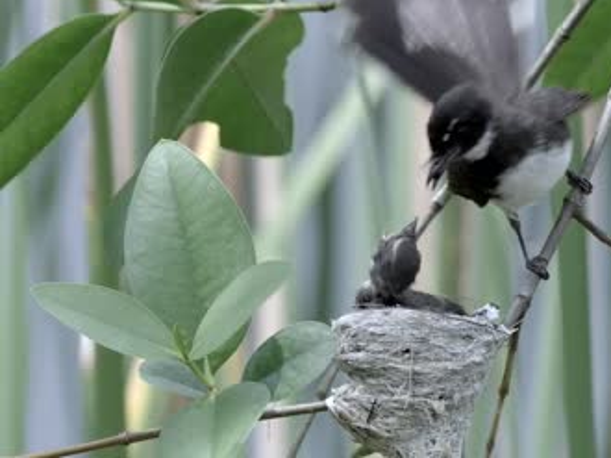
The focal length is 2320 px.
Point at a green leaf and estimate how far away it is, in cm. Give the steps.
Location: (182, 238)
Opposite edges: (176, 143), (189, 338)
Size in the image = √((189 - 176)² + (338 - 143)²) = 195 px
Physical size ≈ 7.0 cm
Distance from the camera = focal length · physical size / size in the image = 2320 · 7.0 / 195 = 83.3 cm
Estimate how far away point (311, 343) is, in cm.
83.0
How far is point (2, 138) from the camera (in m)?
0.958
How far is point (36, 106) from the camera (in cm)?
95.6
